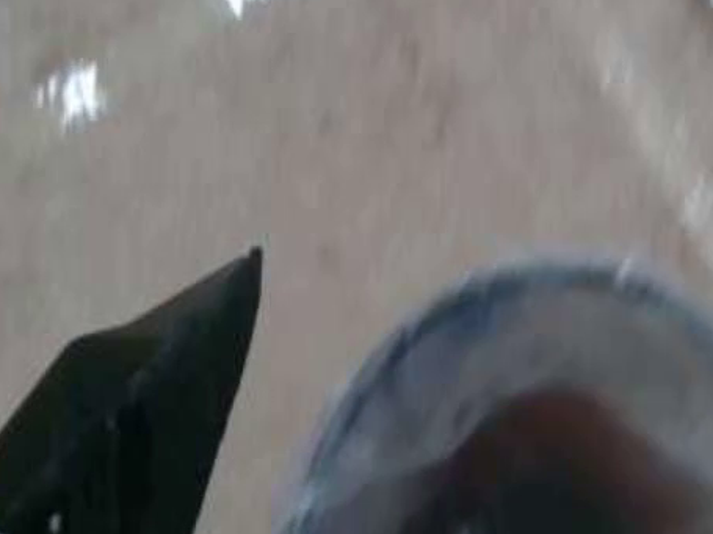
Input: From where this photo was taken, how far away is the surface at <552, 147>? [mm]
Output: 607 mm from the camera.
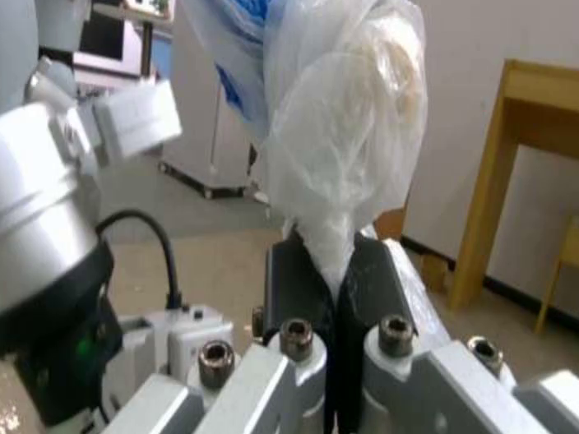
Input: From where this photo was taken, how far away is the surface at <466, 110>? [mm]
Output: 2038 mm from the camera.
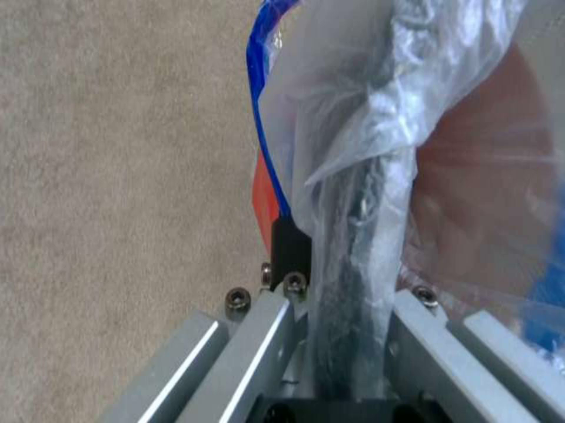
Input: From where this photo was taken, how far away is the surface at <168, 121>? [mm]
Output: 410 mm from the camera.
